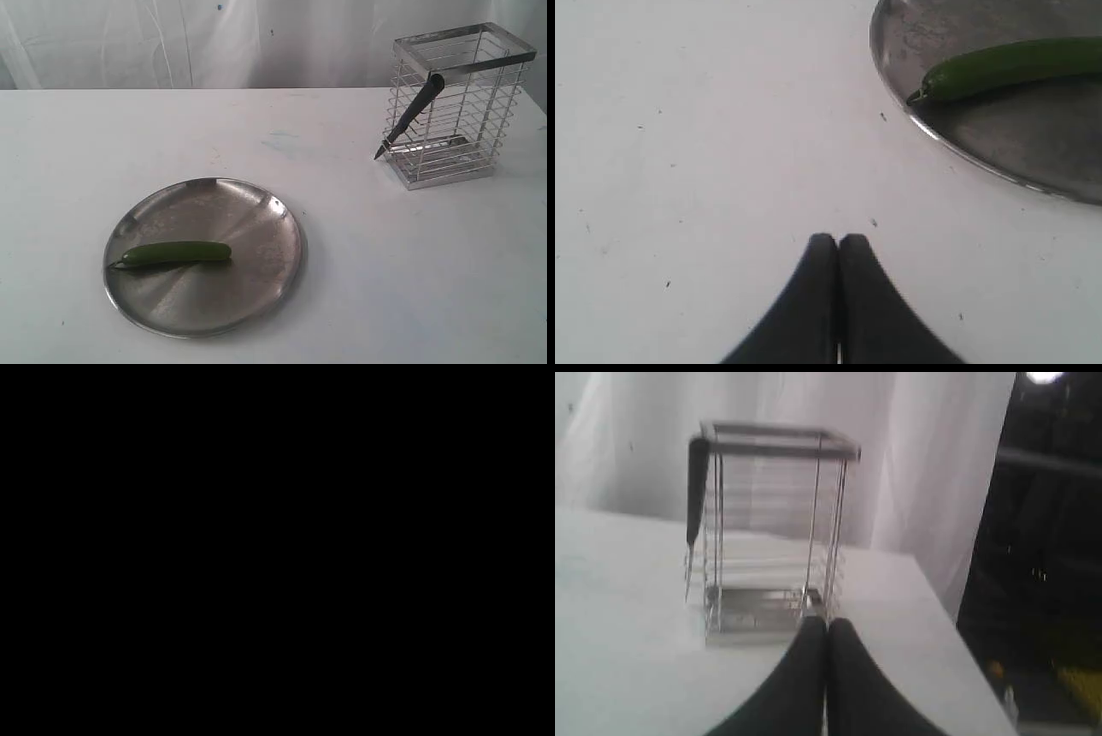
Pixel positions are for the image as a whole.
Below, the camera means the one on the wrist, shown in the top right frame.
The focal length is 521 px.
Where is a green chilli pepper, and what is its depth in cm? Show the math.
Location: (1024, 68)
Edges: (1012, 42), (1020, 83)
Size in the image = √((1020 - 1012)² + (83 - 42)²) = 42 px
Physical size ≈ 2.2 cm
Distance = focal length · physical size / size in the image = 521 · 2.2 / 42 = 27.3 cm
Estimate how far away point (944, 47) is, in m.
0.314
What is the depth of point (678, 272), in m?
0.199
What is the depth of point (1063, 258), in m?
0.215
